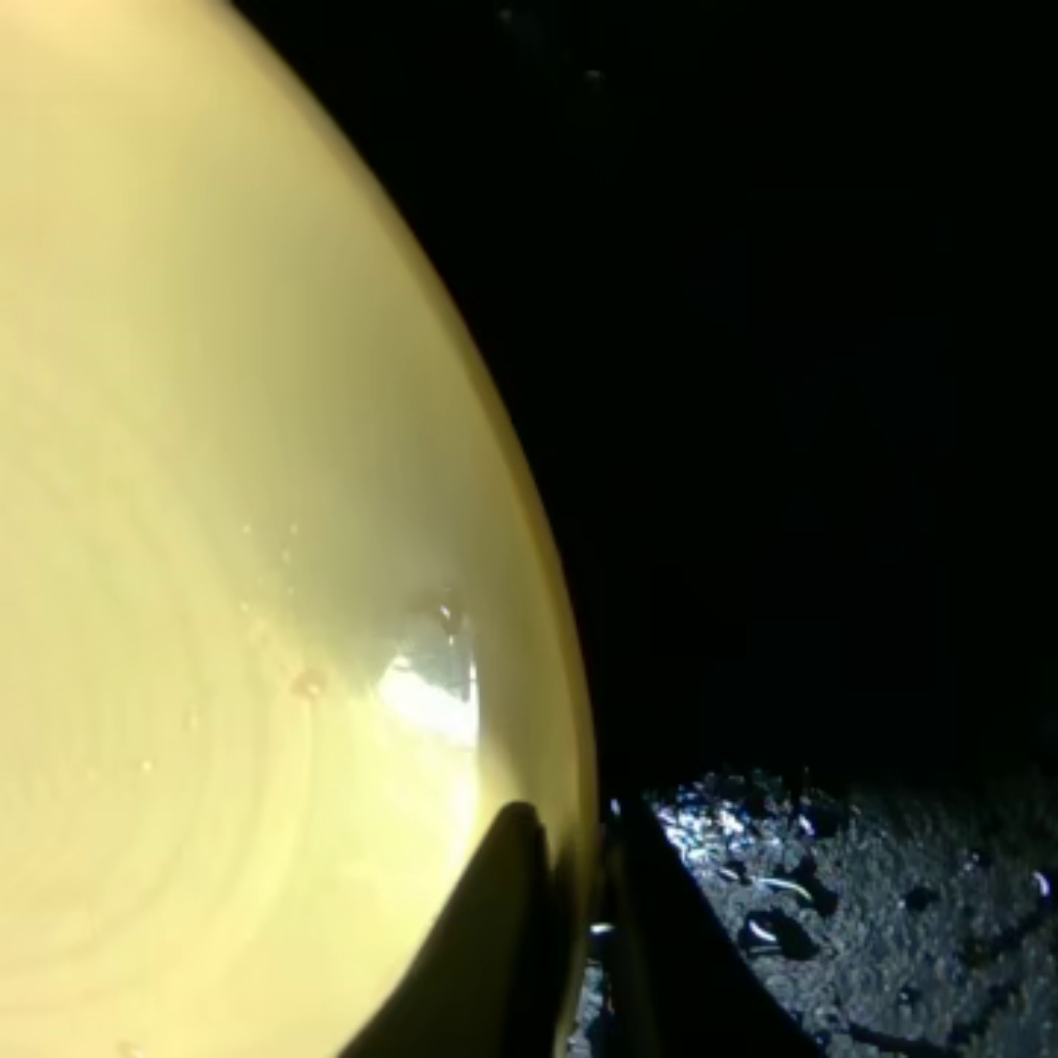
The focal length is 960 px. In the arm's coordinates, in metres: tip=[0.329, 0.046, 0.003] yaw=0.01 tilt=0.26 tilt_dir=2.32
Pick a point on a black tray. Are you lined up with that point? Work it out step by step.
Black tray: at (1030, 442)
Where the gripper would land: (571, 803)
Gap right in the image ≈ 0.043 m
Gap up in the image ≈ 0.043 m
Image right, in the arm's axes = (cos(yaw), sin(yaw)) = (cos(0.01), sin(0.01)) = (1.000, 0.010)
Image up, in the arm's axes = (-sin(yaw), cos(yaw)) = (-0.010, 1.000)
Move = gap right * image right + gap up * image up = 0.043 * (1.000, 0.010) + 0.043 * (-0.010, 1.000) = (0.043, 0.043) m
Target = tip + move = (0.329, 0.046) + (0.043, 0.043) = (0.372, 0.089) m
Length of the move = sqrt(0.043^2 + 0.043^2) = 0.061 m
Lined up (within 0.02 m)? 0.061 >= 0.02, so no
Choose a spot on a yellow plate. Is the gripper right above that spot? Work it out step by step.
Yellow plate: at (60, 589)
Where the gripper would land: (571, 803)
Gap right in the image ≈ -0.063 m
Gap up in the image ≈ 0.022 m
Image right, in the arm's axes = (cos(yaw), sin(yaw)) = (cos(0.01), sin(0.01)) = (1.000, 0.010)
Image up, in the arm's axes = (-sin(yaw), cos(yaw)) = (-0.010, 1.000)
Move = gap right * image right + gap up * image up = -0.063 * (1.000, 0.010) + 0.022 * (-0.010, 1.000) = (-0.063, 0.021) m
Target = tip + move = (0.329, 0.046) + (-0.063, 0.021) = (0.266, 0.067) m
Length of the move = sqrt((-0.063)^2 + 0.021^2) = 0.066 m
Lined up (within 0.02 m)? 0.066 >= 0.02, so no
